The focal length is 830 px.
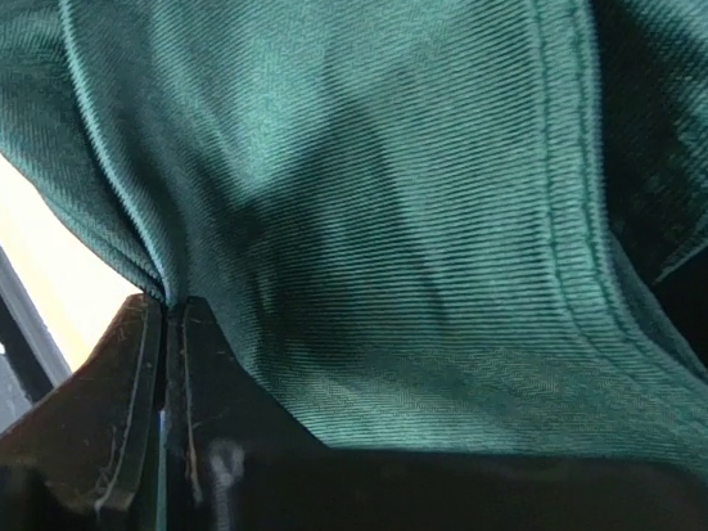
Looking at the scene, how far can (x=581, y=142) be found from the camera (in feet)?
0.313

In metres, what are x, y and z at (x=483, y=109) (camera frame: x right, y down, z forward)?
(0.015, -0.019, 0.103)

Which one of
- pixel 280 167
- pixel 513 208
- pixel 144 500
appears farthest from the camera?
pixel 280 167

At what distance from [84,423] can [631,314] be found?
59 mm

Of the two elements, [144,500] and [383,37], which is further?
[383,37]

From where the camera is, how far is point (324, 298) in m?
0.127

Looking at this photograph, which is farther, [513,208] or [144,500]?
[513,208]

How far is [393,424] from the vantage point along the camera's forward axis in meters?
0.129

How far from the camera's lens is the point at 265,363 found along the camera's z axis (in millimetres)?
139

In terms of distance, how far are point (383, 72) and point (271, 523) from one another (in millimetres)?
85

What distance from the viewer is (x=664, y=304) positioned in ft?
0.342

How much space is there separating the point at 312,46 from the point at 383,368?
47 millimetres

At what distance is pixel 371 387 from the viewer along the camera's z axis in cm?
12.7

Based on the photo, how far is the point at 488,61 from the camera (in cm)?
10.1

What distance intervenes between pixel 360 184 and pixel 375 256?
0.033ft

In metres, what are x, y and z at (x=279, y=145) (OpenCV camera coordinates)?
(-0.011, -0.018, 0.122)

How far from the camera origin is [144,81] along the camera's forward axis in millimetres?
122

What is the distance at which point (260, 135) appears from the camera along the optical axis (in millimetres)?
122

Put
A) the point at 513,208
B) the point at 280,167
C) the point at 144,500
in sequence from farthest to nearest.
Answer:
the point at 280,167
the point at 513,208
the point at 144,500

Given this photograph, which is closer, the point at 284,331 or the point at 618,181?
the point at 618,181

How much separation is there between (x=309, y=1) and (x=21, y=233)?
14.3 centimetres

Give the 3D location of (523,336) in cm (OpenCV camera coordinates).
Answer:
(1.9, 0.8, 10.7)

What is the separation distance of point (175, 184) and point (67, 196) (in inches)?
0.68
